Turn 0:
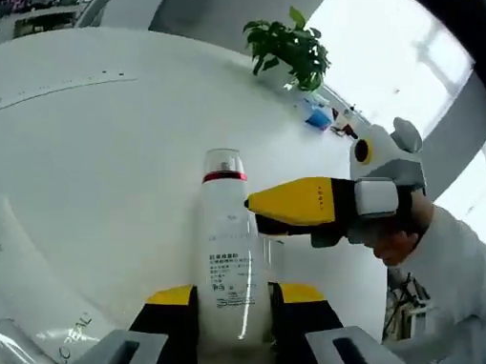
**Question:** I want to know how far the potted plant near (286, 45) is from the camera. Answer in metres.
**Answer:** I'd estimate 0.592 m.

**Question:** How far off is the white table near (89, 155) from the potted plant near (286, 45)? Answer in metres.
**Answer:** Close to 0.711 m.

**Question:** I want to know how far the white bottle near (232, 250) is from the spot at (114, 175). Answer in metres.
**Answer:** Estimated: 0.125 m.

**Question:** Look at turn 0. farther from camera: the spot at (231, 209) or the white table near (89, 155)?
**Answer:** That's the white table near (89, 155).

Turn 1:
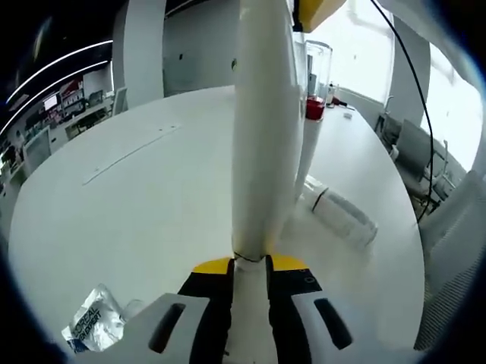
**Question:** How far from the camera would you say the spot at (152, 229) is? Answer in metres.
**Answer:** Approximately 0.151 m.

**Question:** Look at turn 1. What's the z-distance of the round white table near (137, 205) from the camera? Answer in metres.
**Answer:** Roughly 0.174 m from the viewpoint.

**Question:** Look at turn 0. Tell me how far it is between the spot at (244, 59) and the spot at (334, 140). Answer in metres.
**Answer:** About 0.782 m, straight-line.

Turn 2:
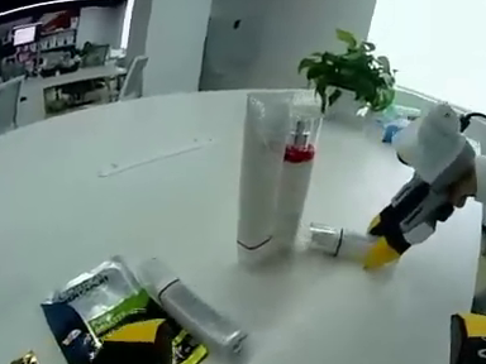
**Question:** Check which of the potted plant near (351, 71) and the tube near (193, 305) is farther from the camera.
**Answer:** It would be the potted plant.

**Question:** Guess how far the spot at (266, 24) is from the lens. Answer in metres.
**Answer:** About 2.848 m from the camera.

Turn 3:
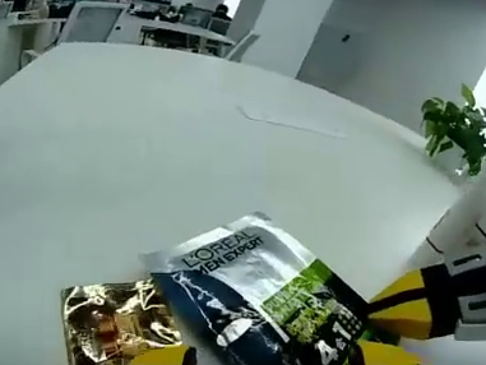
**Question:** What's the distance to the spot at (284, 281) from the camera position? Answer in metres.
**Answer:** 0.176 m or so.

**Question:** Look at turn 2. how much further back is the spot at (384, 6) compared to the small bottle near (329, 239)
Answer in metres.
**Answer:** Close to 1.601 m.

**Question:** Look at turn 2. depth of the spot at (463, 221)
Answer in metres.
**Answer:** Looks like 0.393 m.

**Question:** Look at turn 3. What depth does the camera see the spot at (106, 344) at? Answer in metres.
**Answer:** I'd estimate 0.106 m.

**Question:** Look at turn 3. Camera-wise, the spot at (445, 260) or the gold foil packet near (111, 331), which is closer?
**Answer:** The gold foil packet near (111, 331) is closer.

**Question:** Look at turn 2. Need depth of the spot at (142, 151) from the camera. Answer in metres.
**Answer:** Depth: 0.556 m.

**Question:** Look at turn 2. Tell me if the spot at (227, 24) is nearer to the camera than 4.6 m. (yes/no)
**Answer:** yes

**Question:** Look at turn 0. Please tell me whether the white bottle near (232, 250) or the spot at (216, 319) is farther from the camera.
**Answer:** The white bottle near (232, 250), it's more distant.

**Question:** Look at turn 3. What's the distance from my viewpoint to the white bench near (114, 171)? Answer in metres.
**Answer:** Roughly 0.221 m from the viewpoint.

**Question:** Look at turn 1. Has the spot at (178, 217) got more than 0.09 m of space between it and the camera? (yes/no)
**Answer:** yes

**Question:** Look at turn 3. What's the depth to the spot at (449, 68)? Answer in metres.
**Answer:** Its depth is about 1.876 m.

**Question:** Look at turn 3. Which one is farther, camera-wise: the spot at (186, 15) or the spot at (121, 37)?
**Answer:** the spot at (186, 15)

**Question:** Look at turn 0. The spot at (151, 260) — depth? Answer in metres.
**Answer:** Roughly 0.124 m from the viewpoint.

